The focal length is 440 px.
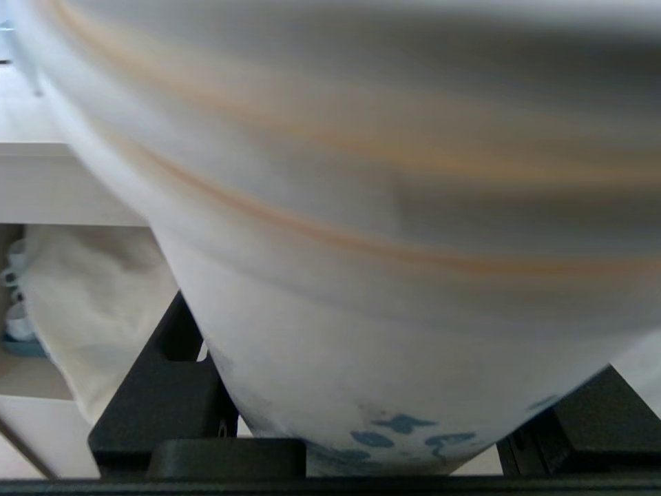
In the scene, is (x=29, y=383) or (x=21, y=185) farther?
(x=29, y=383)

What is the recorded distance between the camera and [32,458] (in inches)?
36.04

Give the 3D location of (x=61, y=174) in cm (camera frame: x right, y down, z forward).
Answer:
(-27.0, -7.4, 44.2)

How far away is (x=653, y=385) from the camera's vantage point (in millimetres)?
672

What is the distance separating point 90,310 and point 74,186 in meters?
0.366

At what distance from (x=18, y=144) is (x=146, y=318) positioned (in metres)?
0.377

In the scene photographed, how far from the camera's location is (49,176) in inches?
17.55

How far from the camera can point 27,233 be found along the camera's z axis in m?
0.798

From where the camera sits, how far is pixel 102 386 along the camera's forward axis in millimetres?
750

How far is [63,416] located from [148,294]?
0.303m

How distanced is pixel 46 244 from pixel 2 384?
26.7 cm

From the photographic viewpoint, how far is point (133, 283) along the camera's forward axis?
28.68 inches

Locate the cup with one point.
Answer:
(357, 275)

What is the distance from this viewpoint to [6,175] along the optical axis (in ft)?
1.474

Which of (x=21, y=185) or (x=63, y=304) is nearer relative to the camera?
(x=21, y=185)

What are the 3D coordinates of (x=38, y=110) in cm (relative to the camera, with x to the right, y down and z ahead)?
(-32.0, -15.1, 48.2)

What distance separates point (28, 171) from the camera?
17.48 inches
